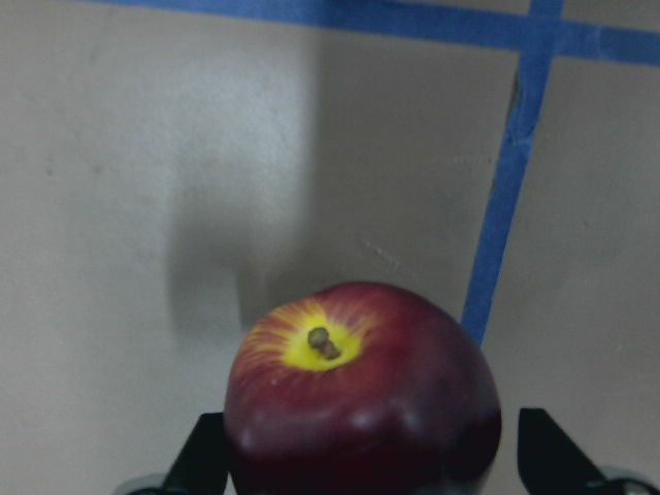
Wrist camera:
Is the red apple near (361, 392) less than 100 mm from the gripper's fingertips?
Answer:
yep
